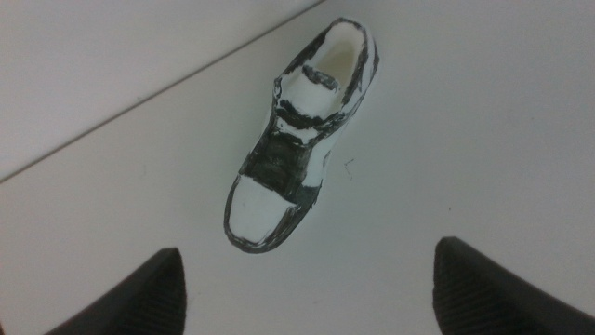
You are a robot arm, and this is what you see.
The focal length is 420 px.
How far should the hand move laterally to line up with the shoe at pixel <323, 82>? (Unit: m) About 0.011 metres right.
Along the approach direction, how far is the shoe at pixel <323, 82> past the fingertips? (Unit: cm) 14.9 centimetres along the approach axis.
